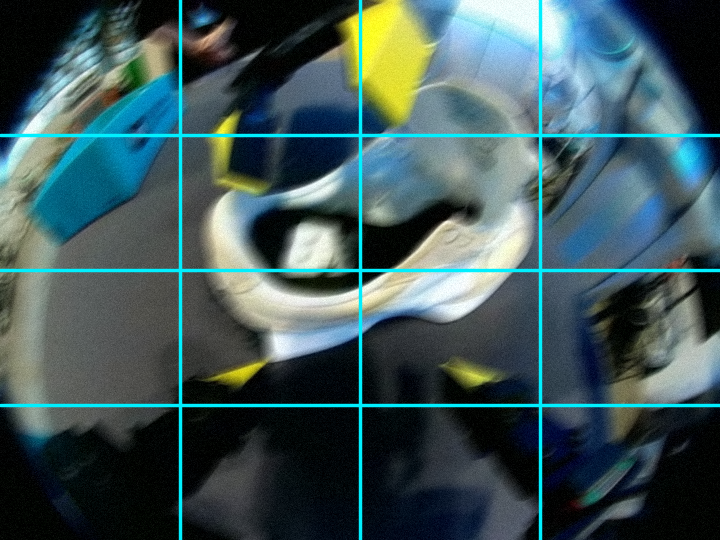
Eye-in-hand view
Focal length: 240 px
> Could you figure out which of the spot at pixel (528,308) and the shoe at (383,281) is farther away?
The spot at pixel (528,308), I'd say.
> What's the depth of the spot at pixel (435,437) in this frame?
15.3 centimeters, roughly.
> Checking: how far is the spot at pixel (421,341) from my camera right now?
That's 19.0 centimeters.
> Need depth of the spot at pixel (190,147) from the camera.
Roughly 29.9 centimeters from the viewpoint.
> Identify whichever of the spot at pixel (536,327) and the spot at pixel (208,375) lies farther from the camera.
The more distant is the spot at pixel (536,327).
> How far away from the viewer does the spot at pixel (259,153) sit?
Roughly 9.1 centimeters.
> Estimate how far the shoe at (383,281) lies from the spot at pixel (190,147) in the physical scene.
The distance is about 42.9 centimeters.
